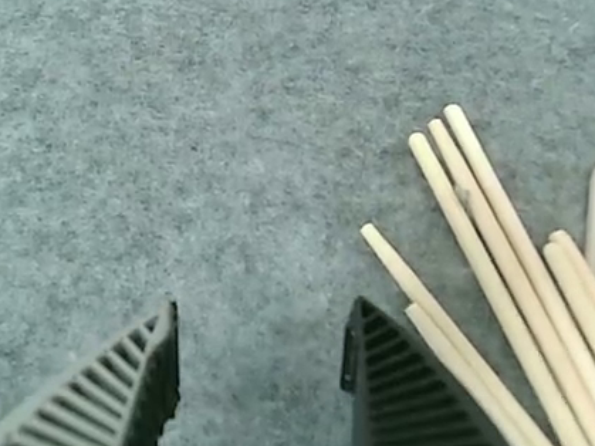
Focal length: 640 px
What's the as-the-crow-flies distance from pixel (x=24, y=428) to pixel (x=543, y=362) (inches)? 5.4 inches.
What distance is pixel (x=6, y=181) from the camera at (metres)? 0.201 metres.
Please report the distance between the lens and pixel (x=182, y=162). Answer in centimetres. 20.9 centimetres.
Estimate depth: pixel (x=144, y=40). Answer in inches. 9.1 inches.
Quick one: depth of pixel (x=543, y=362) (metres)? 0.180 metres.
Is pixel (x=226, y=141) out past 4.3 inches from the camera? Yes.
